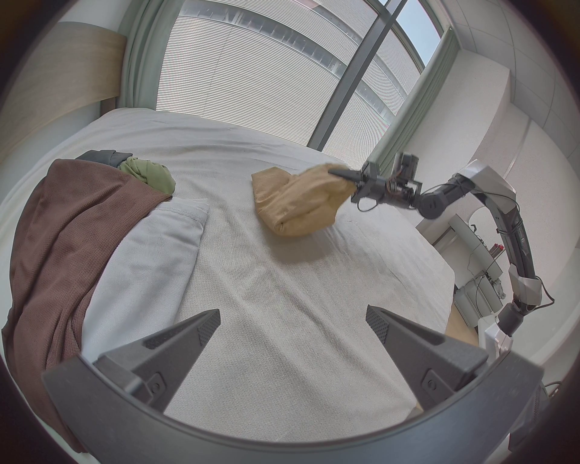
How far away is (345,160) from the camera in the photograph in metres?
1.586

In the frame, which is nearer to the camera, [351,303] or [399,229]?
[351,303]

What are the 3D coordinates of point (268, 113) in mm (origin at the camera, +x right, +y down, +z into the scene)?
(-173, -950, 1058)

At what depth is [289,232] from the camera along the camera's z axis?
0.278 meters

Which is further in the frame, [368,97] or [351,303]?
[368,97]

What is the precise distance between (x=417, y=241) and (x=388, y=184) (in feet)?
2.081

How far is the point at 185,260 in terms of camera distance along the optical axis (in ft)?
0.582

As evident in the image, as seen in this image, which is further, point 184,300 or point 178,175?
point 178,175

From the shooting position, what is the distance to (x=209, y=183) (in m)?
0.321

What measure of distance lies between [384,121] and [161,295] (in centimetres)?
211.5

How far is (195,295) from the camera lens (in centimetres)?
16.6

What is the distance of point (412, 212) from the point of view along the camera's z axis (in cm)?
158.6

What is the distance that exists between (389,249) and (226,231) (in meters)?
0.487

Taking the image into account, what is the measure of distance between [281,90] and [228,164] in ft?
3.458

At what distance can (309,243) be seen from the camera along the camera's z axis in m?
0.328

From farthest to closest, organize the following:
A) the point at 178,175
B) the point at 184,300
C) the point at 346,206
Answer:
the point at 346,206 > the point at 178,175 > the point at 184,300

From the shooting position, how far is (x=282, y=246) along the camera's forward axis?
289 mm

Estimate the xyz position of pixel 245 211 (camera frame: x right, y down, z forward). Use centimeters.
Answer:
(-9.0, -4.3, 30.9)

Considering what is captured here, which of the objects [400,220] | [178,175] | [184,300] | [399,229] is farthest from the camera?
[400,220]

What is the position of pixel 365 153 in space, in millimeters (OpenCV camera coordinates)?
(871, -918, 1582)

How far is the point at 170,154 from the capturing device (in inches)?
13.13

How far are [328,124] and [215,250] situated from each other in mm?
1491

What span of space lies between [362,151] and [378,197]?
159.5cm
